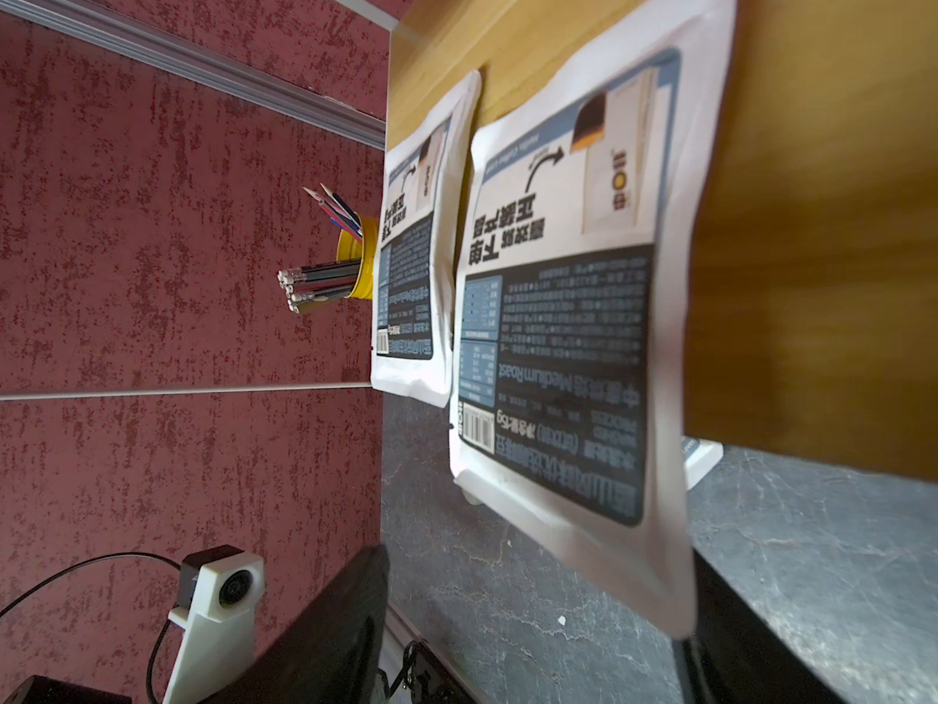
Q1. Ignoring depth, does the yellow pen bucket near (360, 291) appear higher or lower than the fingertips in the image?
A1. Higher.

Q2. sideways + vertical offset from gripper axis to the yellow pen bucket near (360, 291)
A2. Left by 17.9 cm, down by 5.8 cm.

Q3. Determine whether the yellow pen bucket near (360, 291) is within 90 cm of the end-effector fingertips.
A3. Yep.

